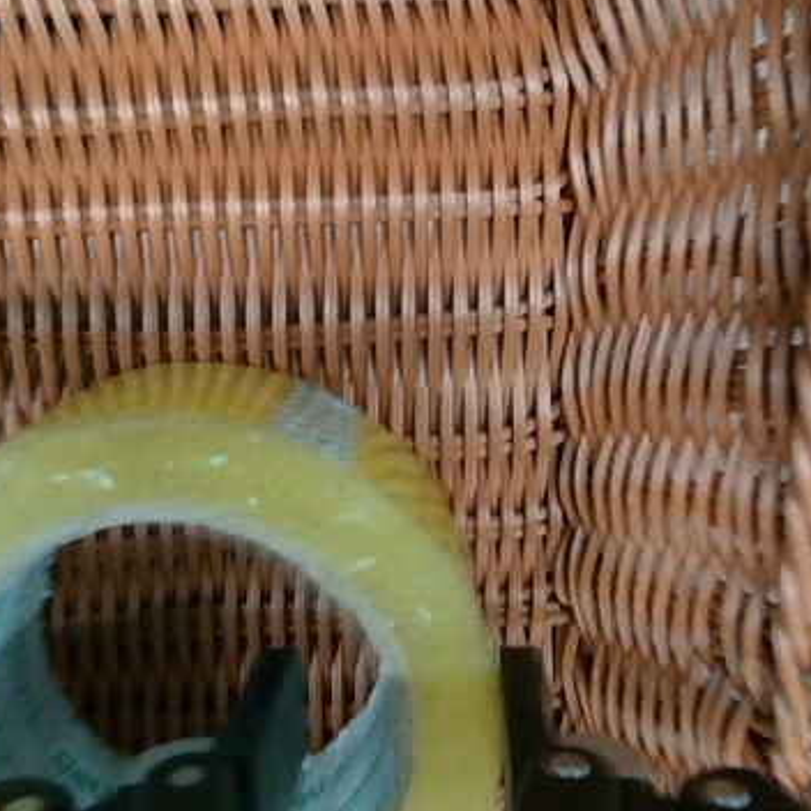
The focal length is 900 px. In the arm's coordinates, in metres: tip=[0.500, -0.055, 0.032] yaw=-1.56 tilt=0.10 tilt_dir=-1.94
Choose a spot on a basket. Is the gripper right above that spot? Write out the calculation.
Basket: at (508, 132)
Going straight down, the gripper lands at: (396, 696)
Error right in the picture ≈ 0.025 m
Error up in the picture ≈ 0.104 m
Picture right, in the arm's axes = (cos(yaw), sin(yaw)) = (cos(-1.56), sin(-1.56)) = (0.011, -1.000)
Picture up, in the arm's axes = (-sin(yaw), cos(yaw)) = (1.000, 0.011)
Move = error right × picture right + error up × picture up = 0.025 × (0.011, -1.000) + 0.104 × (1.000, 0.011) = (0.104, -0.024) m
Target = tip + move = (0.500, -0.055) + (0.104, -0.024) = (0.604, -0.079) m
Length of the move = √(0.104² + (-0.024)²) = 0.107 m
Lined up (within 0.02 m)? 0.107 ≥ 0.02, so no
